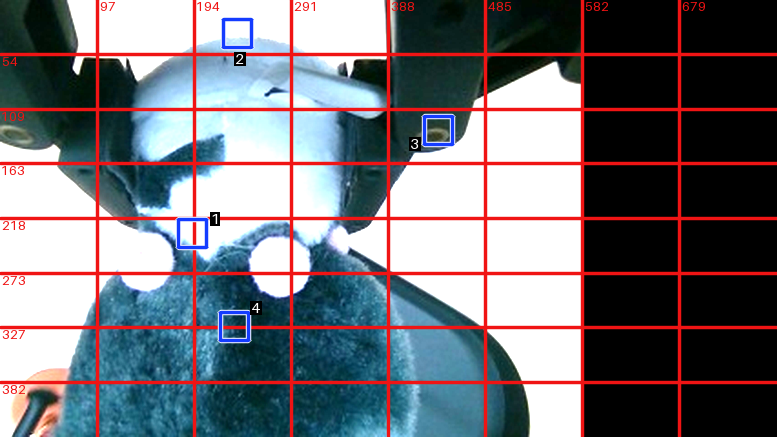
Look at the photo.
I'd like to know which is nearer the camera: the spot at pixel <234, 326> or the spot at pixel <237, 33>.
The spot at pixel <234, 326>
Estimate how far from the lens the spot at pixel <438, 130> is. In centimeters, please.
About 7.0 cm
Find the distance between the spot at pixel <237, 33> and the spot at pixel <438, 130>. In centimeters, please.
About 28.9 cm
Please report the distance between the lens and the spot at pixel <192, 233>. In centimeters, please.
About 7.6 cm
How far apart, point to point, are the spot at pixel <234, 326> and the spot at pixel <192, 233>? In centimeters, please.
About 2.0 cm
